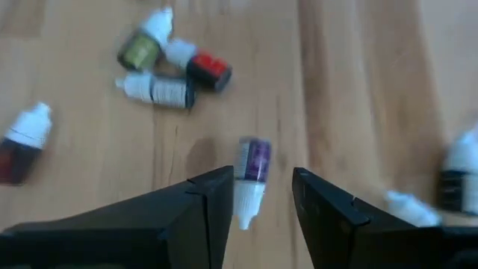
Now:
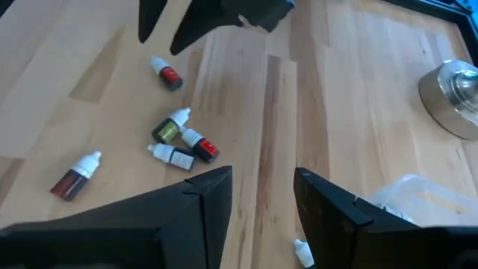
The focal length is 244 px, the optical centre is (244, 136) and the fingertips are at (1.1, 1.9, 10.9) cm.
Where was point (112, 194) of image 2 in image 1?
[81, 161]
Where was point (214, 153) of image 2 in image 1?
[222, 72]
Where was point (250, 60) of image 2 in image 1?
out of view
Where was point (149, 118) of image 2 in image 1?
[115, 39]
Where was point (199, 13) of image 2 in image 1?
out of view
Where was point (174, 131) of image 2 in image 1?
[150, 50]
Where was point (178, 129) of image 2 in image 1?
[157, 46]
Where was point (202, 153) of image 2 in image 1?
[201, 76]
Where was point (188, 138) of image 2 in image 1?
[175, 56]
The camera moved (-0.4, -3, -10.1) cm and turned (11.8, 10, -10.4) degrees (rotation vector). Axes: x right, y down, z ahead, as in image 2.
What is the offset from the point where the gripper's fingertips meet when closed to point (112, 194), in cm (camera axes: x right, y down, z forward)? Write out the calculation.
In image 1: (81, 161)
Lens distortion: small
Without the rotation = (81, 161) rotated by (-11.8, -10, 10.4) degrees = (-4, 181)
Parallax in x = -4 - 112 = -116 px
Pixels from centre = -4 - 244 = -248 px
Depth = (focal length × move right - pixels from centre × move ahead) / parallax = (244 × (-0.4) - (-248) × (-10.1)) / (-116) = (-97.6 - 2504.8) / (-116) = -2602.4 / (-116) = 22.4 cm
Right of the camera ≈ -12.3 cm
Down from the camera ≈ 5.4 cm
From the fingertips = (right, down, depth) - fingertips = (-12.3, 5.4, 22.4) - (1.1, 1.9, 10.9) = (-13.4, 3.5, 11.5) cm
Would the fingertips close on that exact spot? no
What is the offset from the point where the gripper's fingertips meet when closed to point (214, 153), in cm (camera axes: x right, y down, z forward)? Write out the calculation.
In image 1: (222, 72)
Lens distortion: small
Without the rotation = (222, 72) rotated by (-11.8, -10, 10.4) degrees = (187, 116)
Parallax in y = 116 - 153 = -37 px
Pixels from centre = 116 - 136 = -20 px
Depth = (focal length × move down - pixels from centre × move ahead) / parallax = (244 × (-3) - (-20) × (-10.1)) / (-37) = (-732 - 202) / (-37) = -934 / (-37) = 25.2 cm
Right of the camera = (x - centre x) × depth / focal length = (214 - 244) × 25.2 / 244 = -3.1 cm
Down from the camera = (y - centre y) × depth / focal length = (153 - 136) × 25.2 / 244 = 1.8 cm
From the fingertips = (right, down, depth) - fingertips = (-3.1, 1.8, 25.2) - (1.1, 1.9, 10.9) = (-4.2, -0.1, 14.3) cm
Would the fingertips close on that exact spot? no
